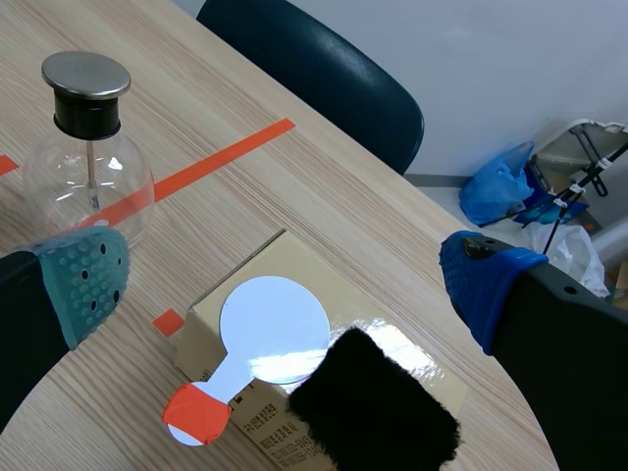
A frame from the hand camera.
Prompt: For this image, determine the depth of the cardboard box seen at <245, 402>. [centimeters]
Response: 24.9 cm

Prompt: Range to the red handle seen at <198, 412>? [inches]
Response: 7.6 in

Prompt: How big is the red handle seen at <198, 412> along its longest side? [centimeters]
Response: 3.1 cm

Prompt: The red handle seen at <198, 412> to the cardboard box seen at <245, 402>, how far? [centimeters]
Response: 6.1 cm

